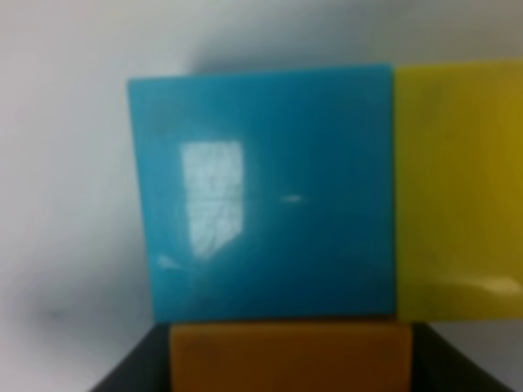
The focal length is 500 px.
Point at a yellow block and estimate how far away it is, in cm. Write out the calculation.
Position in the image: (460, 112)
Endpoints: (458, 64), (458, 318)
Size in the image = 318 - 64 = 254 px
Real size ≈ 4.4 cm
Distance from the camera = focal length * real size / size in the image = 500 * 4.4 / 254 = 8.7 cm
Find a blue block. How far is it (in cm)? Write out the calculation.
Position in the image: (265, 167)
Endpoints: (141, 198), (391, 189)
Size in the image = sqrt((391 - 141)^2 + (198 - 189)^2) = 250 px
Real size ≈ 4.4 cm
Distance from the camera = focal length * real size / size in the image = 500 * 4.4 / 250 = 8.8 cm
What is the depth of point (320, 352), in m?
0.090
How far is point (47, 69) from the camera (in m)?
0.123
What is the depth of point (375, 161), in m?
0.085
